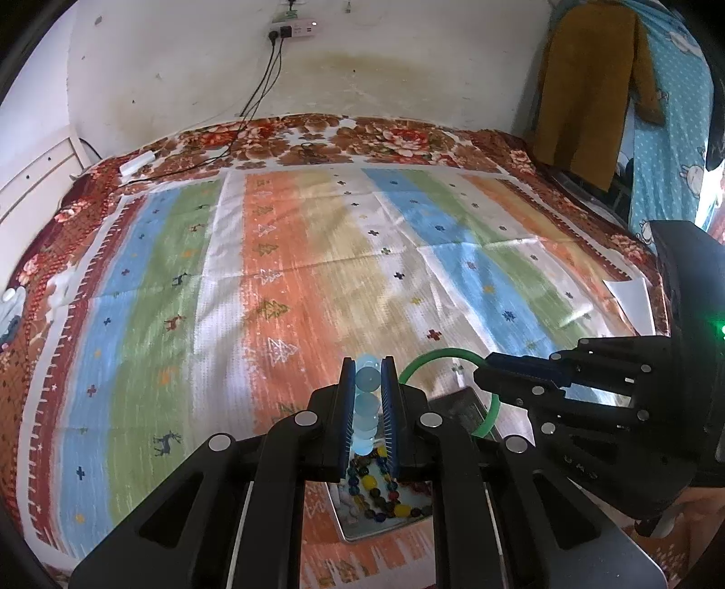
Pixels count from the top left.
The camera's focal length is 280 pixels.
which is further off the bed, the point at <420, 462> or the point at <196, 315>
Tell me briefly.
The one that's higher is the point at <420, 462>.
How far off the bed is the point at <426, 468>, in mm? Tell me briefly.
Relative to the bed, the height of the point at <426, 468> is 198 millimetres.
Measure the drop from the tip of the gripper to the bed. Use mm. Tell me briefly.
The fingertips are 152 millimetres off the bed.
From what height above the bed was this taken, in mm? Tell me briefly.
The camera is 269 millimetres above the bed.
